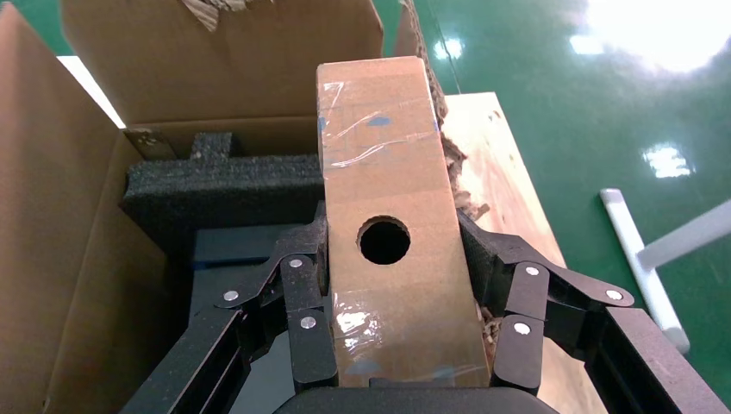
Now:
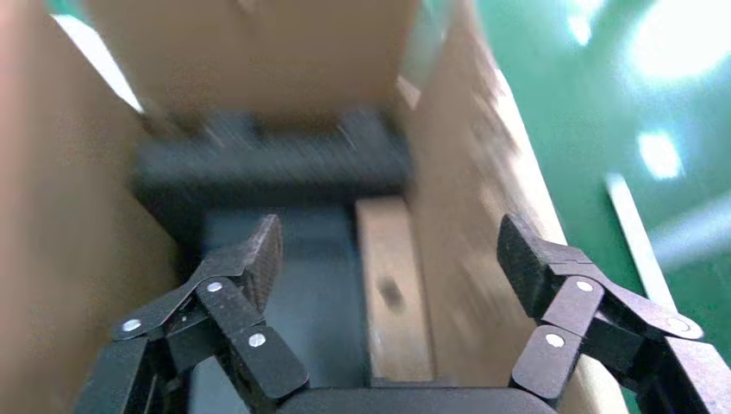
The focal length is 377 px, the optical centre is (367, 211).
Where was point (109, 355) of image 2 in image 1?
on the gripper
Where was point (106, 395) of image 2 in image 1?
on the gripper
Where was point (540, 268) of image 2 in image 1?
on the gripper
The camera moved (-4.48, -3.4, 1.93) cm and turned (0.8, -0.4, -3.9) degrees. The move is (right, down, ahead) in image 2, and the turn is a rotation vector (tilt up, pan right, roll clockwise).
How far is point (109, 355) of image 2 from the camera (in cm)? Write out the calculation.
Match in image 1: it moves with the camera, so can't triangulate
Depth: about 8.1 cm
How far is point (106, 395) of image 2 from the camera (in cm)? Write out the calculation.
Match in image 1: it moves with the camera, so can't triangulate
Depth: about 7.1 cm
